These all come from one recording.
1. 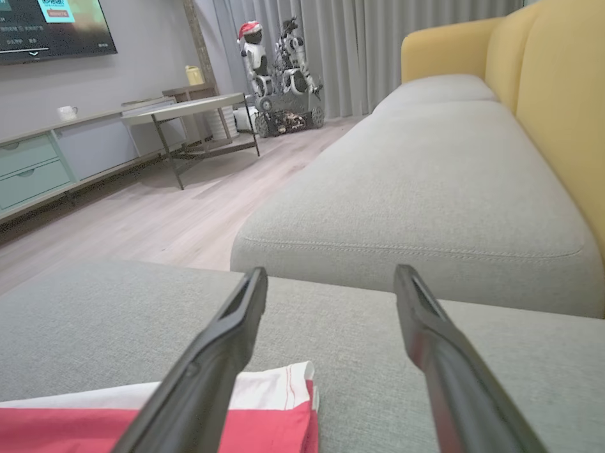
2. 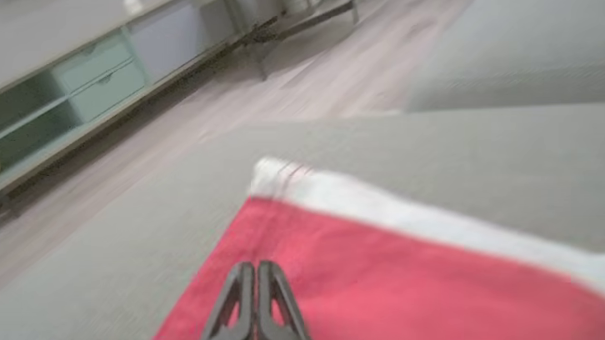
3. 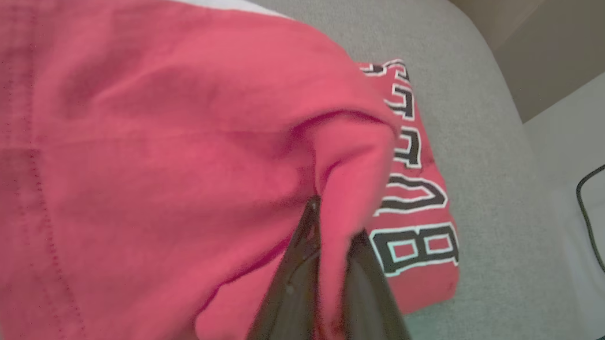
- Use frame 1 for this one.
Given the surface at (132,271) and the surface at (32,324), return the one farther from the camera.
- I think the surface at (132,271).
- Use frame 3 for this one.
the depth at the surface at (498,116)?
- The depth is 25.8 cm.
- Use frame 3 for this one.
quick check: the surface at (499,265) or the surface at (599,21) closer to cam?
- The nearer one is the surface at (499,265).
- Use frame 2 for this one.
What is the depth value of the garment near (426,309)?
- It's about 12.8 cm away.
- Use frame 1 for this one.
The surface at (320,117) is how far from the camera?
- 328.2 cm from the camera.
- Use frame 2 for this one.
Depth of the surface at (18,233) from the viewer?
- About 156.3 cm from the camera.
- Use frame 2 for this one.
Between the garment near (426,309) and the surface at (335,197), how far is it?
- It's about 6.0 cm.
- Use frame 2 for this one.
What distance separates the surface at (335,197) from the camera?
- The surface at (335,197) sits about 17.3 cm away.
